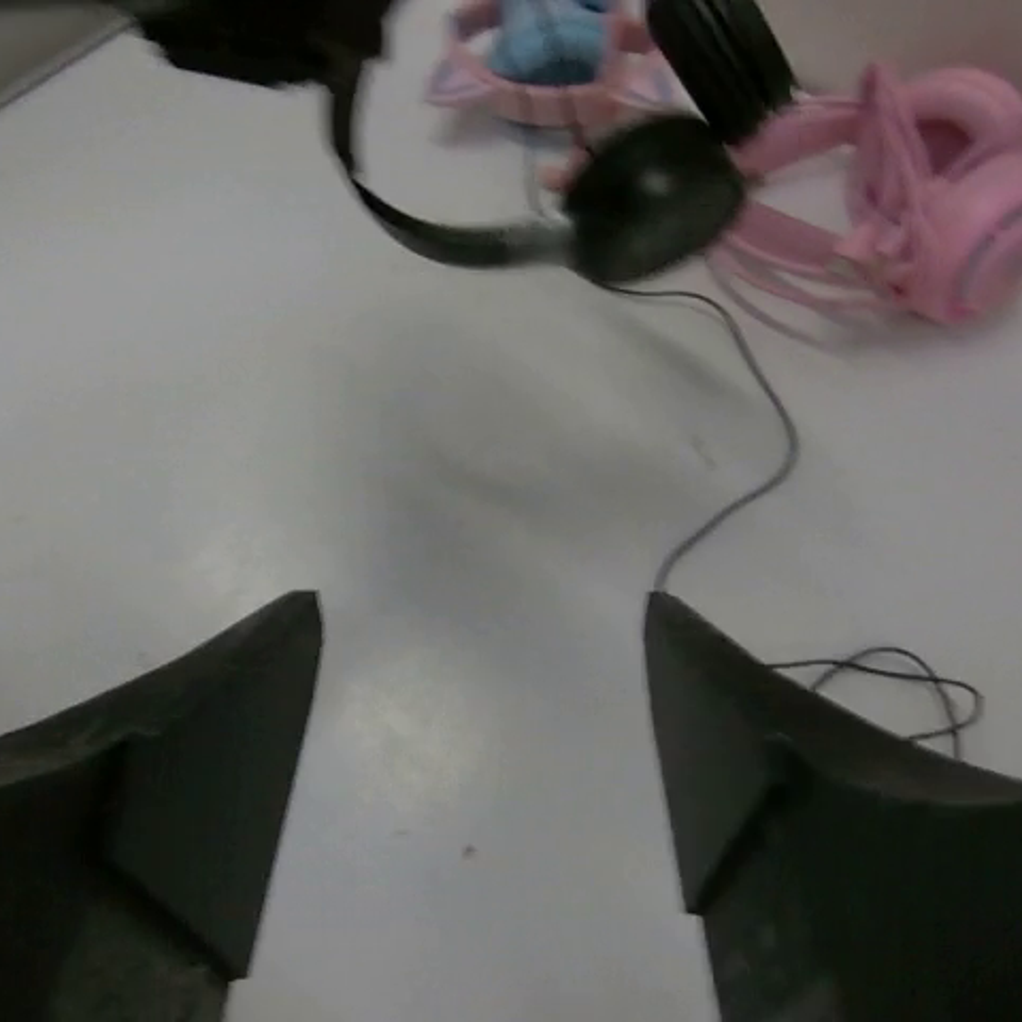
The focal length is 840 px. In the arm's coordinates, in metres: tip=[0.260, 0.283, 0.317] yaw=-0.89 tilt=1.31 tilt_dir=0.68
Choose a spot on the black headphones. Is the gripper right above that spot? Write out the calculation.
Black headphones: at (658, 190)
Spot straight below the gripper: (496, 796)
Error right in the picture ≈ 0.058 m
Error up in the picture ≈ 0.178 m
Picture right, in the arm's axes = (cos(yaw), sin(yaw)) = (cos(-0.89), sin(-0.89)) = (0.629, -0.777)
Picture up, in the arm's axes = (-sin(yaw), cos(yaw)) = (0.777, 0.629)
Move = error right × picture right + error up × picture up = 0.058 × (0.629, -0.777) + 0.178 × (0.777, 0.629) = (0.175, 0.067) m
Goal = tip + move = (0.260, 0.283) + (0.175, 0.067) = (0.435, 0.350) m
Length of the move = √(0.175² + 0.067²) = 0.187 m
Lined up (within 0.02 m)? 0.187 ≥ 0.02, so no
